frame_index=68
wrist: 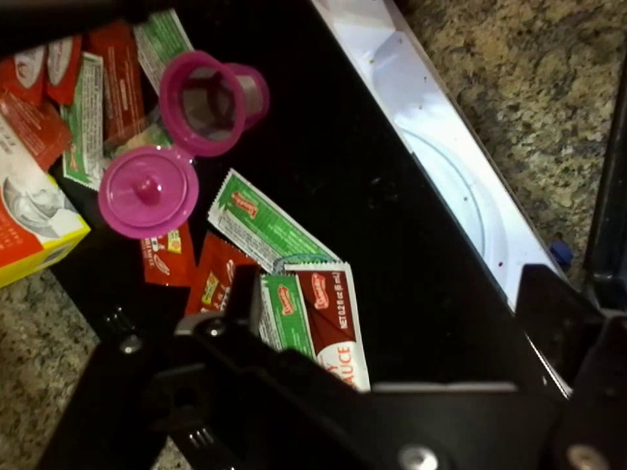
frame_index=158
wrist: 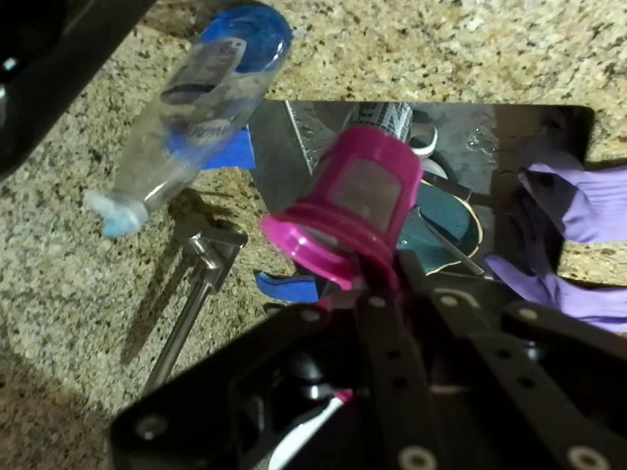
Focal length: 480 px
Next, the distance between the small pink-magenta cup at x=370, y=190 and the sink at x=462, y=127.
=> Straight line: 20.7 in.
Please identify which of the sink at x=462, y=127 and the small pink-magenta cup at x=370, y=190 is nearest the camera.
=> The small pink-magenta cup is closer to the camera.
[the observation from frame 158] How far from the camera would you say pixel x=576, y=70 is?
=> Close to 14.6 in.
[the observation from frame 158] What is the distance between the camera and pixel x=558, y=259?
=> 22.2 in from the camera.
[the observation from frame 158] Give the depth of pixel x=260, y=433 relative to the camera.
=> 4.3 in or so.
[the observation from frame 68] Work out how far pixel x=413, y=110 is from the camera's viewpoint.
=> Estimated at 18.2 in.
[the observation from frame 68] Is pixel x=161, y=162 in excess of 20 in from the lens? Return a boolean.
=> False
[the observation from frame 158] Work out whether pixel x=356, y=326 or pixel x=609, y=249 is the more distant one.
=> My answer is pixel x=609, y=249.
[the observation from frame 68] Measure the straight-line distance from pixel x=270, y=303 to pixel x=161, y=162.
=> I get 4.7 in.
